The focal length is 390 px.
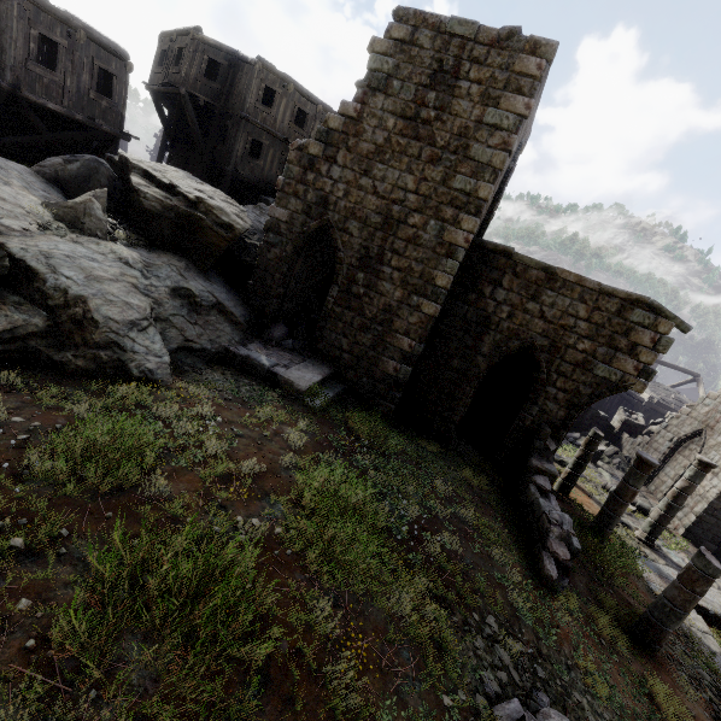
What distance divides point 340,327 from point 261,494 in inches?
266

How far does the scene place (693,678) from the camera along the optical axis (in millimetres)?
9020

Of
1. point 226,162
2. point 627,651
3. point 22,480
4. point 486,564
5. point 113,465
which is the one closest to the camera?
point 22,480

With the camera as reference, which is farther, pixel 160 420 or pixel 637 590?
pixel 637 590

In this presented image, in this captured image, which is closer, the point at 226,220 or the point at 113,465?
the point at 113,465

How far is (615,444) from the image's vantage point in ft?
86.5

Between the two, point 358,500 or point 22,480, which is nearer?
point 22,480

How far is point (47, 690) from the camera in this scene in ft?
9.62

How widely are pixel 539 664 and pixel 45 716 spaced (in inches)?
268

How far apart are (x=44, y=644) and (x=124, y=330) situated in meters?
5.68

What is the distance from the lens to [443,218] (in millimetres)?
10539

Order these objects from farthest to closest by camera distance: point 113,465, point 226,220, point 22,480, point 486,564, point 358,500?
point 226,220
point 486,564
point 358,500
point 113,465
point 22,480

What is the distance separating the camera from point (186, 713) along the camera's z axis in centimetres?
324

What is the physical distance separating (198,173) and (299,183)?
14555 millimetres

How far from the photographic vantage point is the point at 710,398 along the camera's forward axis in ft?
65.5

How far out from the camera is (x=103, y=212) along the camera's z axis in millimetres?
10065

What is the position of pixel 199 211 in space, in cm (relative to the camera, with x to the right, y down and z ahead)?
(-474, -438, 1115)

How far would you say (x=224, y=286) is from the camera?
40.2ft

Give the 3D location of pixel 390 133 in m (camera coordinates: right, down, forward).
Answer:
(0.79, -6.26, 10.53)

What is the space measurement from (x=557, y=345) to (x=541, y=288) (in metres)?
1.71

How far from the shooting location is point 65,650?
3177 mm

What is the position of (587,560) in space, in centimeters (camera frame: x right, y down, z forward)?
(619, 544, 1079)

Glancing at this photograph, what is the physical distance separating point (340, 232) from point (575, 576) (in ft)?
36.1
